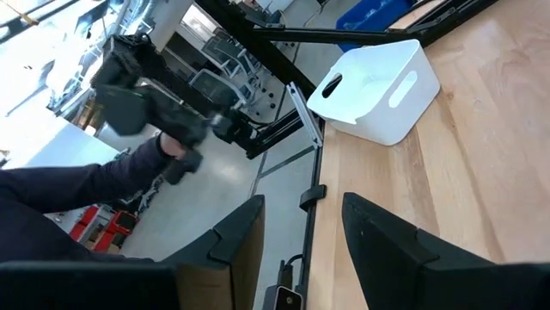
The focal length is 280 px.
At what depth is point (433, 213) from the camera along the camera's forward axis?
31.1 cm

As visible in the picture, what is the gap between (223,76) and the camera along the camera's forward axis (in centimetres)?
361.4

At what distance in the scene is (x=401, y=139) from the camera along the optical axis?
0.412 metres

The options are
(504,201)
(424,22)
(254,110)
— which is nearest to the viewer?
(504,201)

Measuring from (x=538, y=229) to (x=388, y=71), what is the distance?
318mm

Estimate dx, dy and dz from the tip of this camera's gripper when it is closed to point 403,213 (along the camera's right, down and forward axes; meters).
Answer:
(0.145, 0.051, 0.230)

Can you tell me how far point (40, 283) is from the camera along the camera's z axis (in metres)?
0.035

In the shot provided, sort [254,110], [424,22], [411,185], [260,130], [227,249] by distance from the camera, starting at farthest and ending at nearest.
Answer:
[254,110] → [260,130] → [424,22] → [411,185] → [227,249]

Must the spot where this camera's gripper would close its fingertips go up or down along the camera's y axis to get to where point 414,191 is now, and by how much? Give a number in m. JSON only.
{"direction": "down", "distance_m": 0.025}

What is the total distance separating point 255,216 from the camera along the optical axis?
8.2 centimetres

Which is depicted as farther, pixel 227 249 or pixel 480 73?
pixel 480 73

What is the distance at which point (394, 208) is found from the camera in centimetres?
35.3

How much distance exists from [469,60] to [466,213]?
24.4cm

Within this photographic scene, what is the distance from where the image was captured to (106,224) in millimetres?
4271

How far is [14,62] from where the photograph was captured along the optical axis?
3.357 metres

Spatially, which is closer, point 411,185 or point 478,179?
point 478,179

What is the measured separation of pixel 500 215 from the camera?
0.854 feet

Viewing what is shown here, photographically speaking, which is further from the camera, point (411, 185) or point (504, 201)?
point (411, 185)

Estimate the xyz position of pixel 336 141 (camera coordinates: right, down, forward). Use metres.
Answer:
(0.117, -0.029, 0.542)

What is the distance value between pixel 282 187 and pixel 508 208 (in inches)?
81.75

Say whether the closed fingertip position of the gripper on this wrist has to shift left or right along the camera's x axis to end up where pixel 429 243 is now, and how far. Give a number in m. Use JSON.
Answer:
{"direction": "right", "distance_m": 0.026}

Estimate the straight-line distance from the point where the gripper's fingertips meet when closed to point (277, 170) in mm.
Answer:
2451

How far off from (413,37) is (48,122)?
16.135ft

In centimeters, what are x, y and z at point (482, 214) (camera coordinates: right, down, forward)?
(20.4, 5.7, 27.2)

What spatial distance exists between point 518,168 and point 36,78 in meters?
4.949

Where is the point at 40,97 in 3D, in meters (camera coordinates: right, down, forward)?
(-3.280, -0.823, 3.846)

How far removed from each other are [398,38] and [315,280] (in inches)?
16.93
